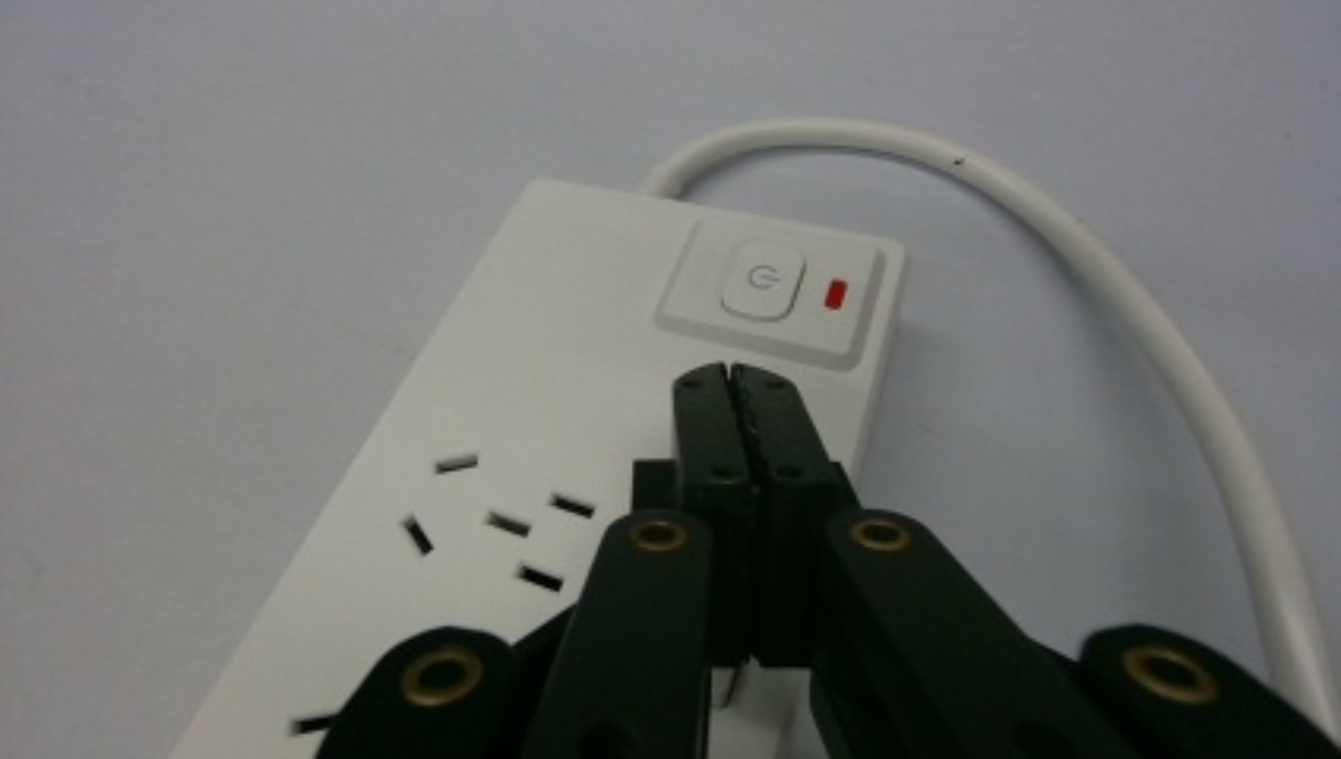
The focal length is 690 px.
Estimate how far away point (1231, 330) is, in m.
0.14
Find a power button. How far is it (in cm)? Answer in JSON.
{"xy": [766, 273], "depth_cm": 13.1}
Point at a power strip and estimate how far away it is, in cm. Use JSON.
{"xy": [630, 289], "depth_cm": 13.6}
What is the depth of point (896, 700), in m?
0.06
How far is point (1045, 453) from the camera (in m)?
0.13
